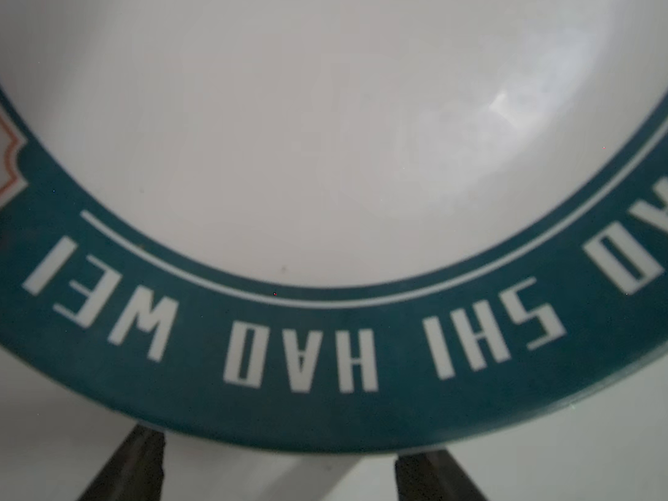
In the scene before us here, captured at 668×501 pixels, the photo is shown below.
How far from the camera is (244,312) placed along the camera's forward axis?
0.283 feet

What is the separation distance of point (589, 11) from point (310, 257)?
6.7cm

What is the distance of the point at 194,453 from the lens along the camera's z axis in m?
0.10

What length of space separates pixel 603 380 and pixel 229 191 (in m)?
0.07

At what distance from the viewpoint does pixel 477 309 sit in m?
0.09

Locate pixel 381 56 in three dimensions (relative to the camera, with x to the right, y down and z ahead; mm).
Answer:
(9, -34, 76)

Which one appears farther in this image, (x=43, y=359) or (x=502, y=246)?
(x=502, y=246)

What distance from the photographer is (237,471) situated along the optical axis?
0.335 ft

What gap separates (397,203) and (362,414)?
0.04 metres

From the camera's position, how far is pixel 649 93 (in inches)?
3.29

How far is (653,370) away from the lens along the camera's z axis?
0.11 metres

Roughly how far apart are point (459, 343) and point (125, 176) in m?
0.07

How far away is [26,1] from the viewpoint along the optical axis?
0.06 metres

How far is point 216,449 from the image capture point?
0.324 feet

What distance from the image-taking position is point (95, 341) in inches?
2.95

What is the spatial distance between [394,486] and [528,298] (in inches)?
2.16

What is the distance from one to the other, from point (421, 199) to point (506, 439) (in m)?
0.06

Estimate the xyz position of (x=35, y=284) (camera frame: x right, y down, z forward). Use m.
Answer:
(-0.055, 0.006, 0.071)

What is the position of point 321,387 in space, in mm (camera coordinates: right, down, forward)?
(-3, 24, 84)
